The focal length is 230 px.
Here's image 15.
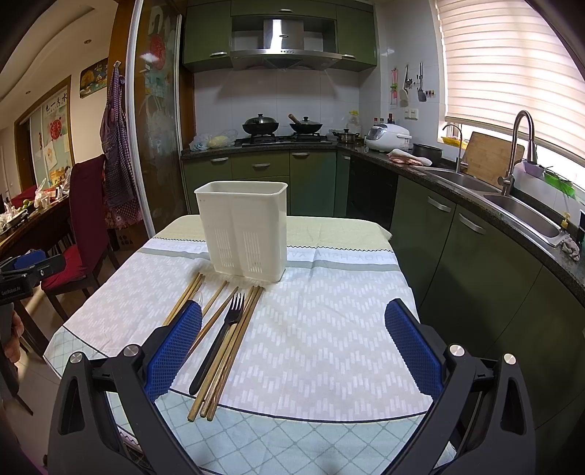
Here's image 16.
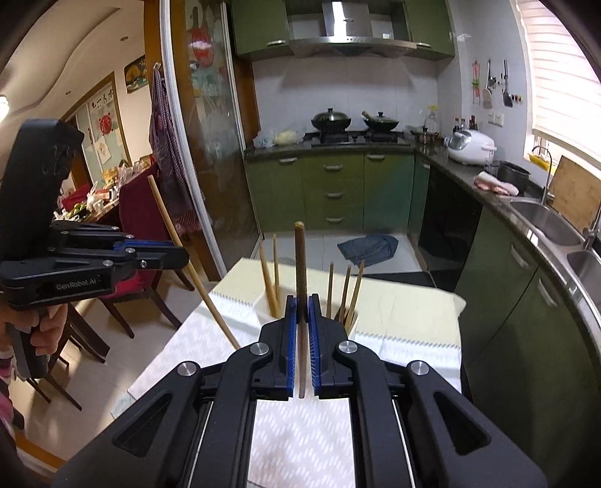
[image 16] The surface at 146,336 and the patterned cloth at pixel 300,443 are 148 cm apart.
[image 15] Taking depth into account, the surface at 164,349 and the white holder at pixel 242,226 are 27 cm apart.
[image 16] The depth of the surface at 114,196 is 148 cm.
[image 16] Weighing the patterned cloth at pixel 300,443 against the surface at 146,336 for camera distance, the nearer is the patterned cloth at pixel 300,443.
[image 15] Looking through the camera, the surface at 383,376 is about 22 cm away.
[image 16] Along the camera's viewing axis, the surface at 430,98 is 157 cm out.
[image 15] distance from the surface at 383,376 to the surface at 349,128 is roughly 238 cm
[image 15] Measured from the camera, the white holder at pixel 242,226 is 33 cm away.
